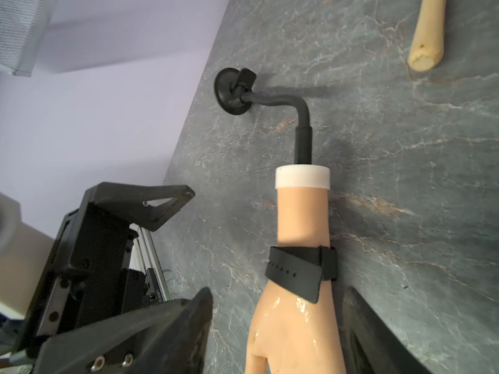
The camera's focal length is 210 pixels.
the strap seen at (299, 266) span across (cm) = 3
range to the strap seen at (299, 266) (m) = 0.14
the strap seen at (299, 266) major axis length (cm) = 6
